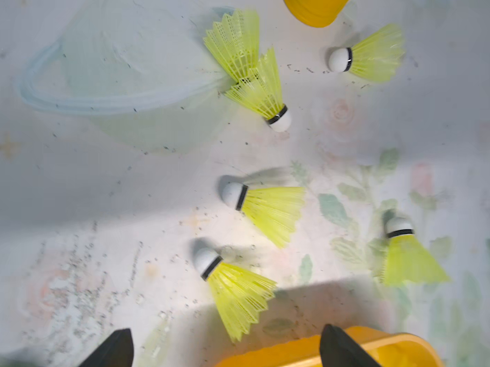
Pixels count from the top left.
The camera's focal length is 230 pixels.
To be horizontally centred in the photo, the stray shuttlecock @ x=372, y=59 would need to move left.
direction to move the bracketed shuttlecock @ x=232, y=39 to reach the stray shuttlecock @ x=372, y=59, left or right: right
